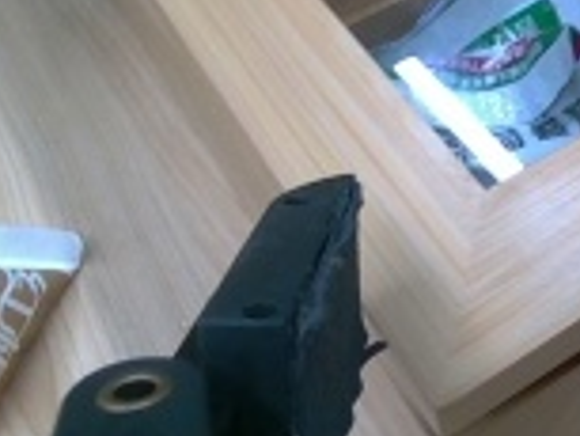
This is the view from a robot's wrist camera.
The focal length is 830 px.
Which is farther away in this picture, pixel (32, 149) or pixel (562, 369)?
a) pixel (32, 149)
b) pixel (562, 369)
a
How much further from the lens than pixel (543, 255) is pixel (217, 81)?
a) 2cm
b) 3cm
b
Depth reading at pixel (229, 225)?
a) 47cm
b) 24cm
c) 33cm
b
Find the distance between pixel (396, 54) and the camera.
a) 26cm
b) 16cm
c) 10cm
b
